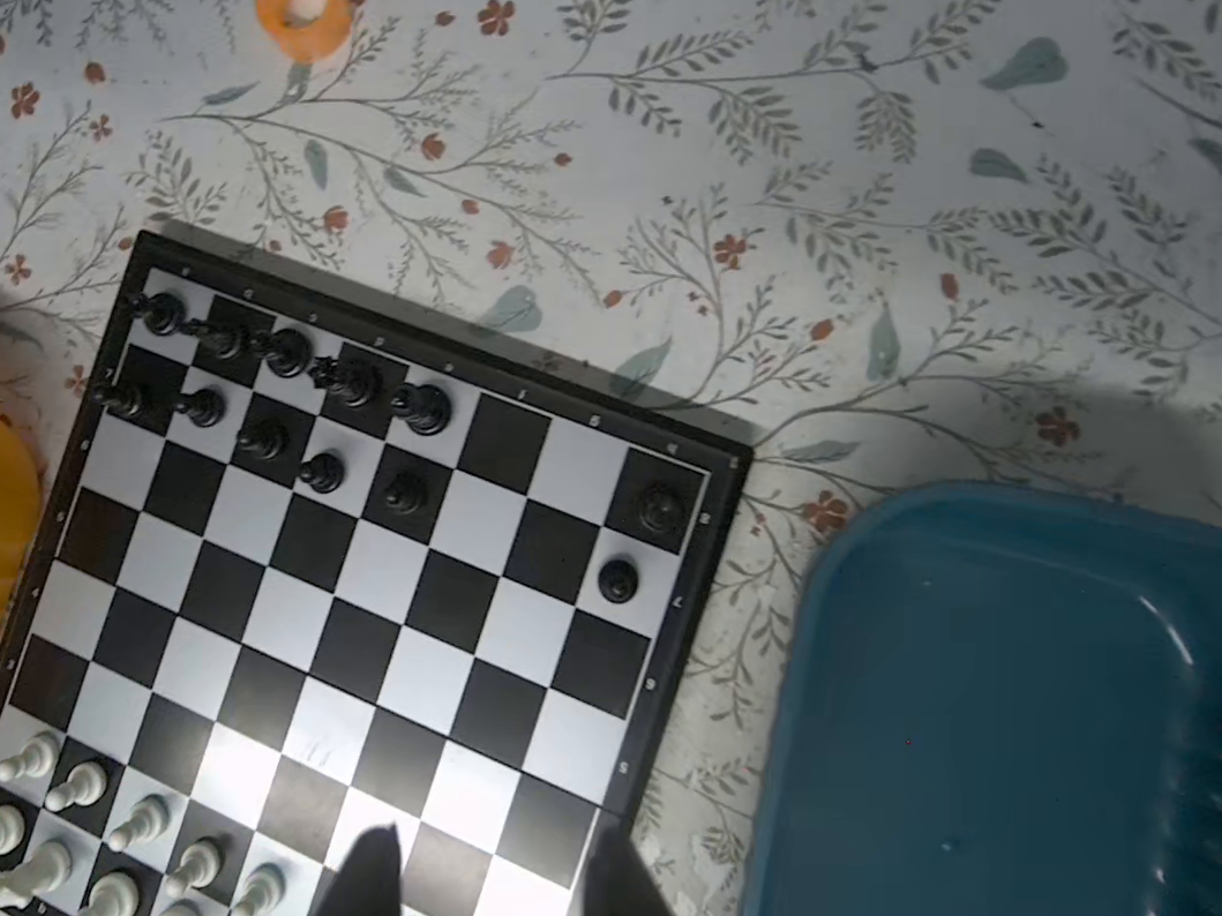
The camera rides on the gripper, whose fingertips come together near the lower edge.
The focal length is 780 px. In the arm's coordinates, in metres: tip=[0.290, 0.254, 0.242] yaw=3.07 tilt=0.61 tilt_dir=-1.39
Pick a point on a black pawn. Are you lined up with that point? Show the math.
Black pawn: at (615, 580)
Where the gripper would land if lowered straight down: (583, 633)
Gap right in the picture ≈ 0.013 m
Gap up in the picture ≈ 0.020 m
Picture right, in the arm's axes = (cos(yaw), sin(yaw)) = (cos(3.07), sin(3.07)) = (-0.997, 0.072)
Picture up, in the arm's axes = (-sin(yaw), cos(yaw)) = (-0.072, -0.997)
Move = gap right × picture right + gap up × picture up = 0.013 × (-0.997, 0.072) + 0.020 × (-0.072, -0.997) = (-0.014, -0.019) m
Goal = tip + move = (0.290, 0.254) + (-0.014, -0.019) = (0.276, 0.235) m
Length of the move = √((-0.014)² + (-0.019)²) = 0.024 m
Lined up (within 0.02 m)? 0.024 ≥ 0.02, so no
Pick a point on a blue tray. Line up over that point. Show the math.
Blue tray: at (1069, 864)
Where the gripper would land if lowered straight down: (583, 633)
Gap right in the picture ≈ 0.175 m
Gap up in the picture ≈ -0.077 m
Picture right, in the arm's axes = (cos(yaw), sin(yaw)) = (cos(3.07), sin(3.07)) = (-0.997, 0.072)
Picture up, in the arm's axes = (-sin(yaw), cos(yaw)) = (-0.072, -0.997)
Move = gap right × picture right + gap up × picture up = 0.175 × (-0.997, 0.072) + (-0.077) × (-0.072, -0.997) = (-0.169, 0.089) m
Goal = tip + move = (0.290, 0.254) + (-0.169, 0.089) = (0.121, 0.343) m
Length of the move = √((-0.169)² + 0.089²) = 0.191 m
Lined up to begin with (within 0.02 m)? 0.191 ≥ 0.02, so no
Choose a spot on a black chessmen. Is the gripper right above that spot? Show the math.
Black chessmen: at (422, 403)
Where the gripper would land if lowered straight down: (583, 633)
Gap right in the picture ≈ -0.061 m
Gap up in the picture ≈ 0.086 m
Picture right, in the arm's axes = (cos(yaw), sin(yaw)) = (cos(3.07), sin(3.07)) = (-0.997, 0.072)
Picture up, in the arm's axes = (-sin(yaw), cos(yaw)) = (-0.072, -0.997)
Move = gap right × picture right + gap up × picture up = -0.061 × (-0.997, 0.072) + 0.086 × (-0.072, -0.997) = (0.055, -0.090) m
Goal = tip + move = (0.290, 0.254) + (0.055, -0.090) = (0.345, 0.164) m
Length of the move = √(0.055² + (-0.090)²) = 0.105 m
Lined up (within 0.02 m)? 0.105 ≥ 0.02, so no
